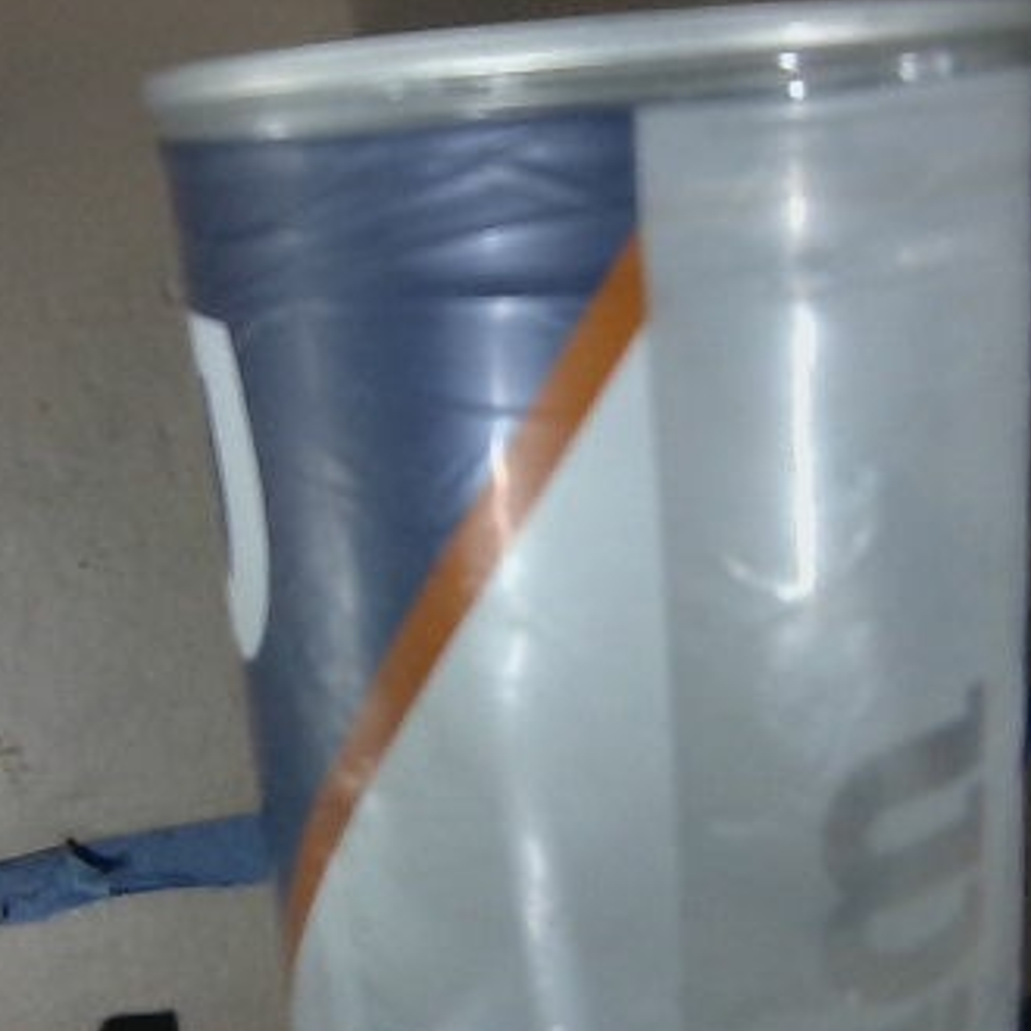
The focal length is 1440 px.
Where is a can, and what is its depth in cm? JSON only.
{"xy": [613, 332], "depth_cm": 10.5}
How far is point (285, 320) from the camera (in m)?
0.114
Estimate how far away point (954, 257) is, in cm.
11.2
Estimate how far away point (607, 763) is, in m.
0.113
